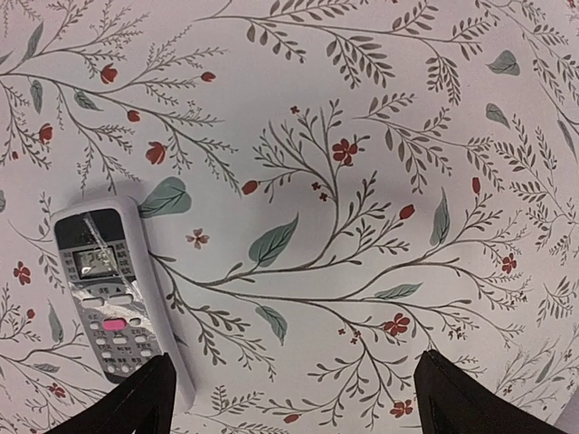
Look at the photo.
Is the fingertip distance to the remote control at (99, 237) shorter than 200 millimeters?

yes

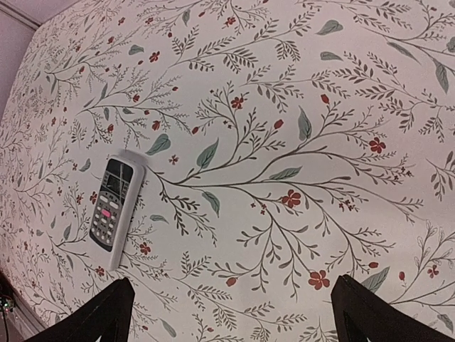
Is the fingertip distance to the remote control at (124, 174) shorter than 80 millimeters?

no

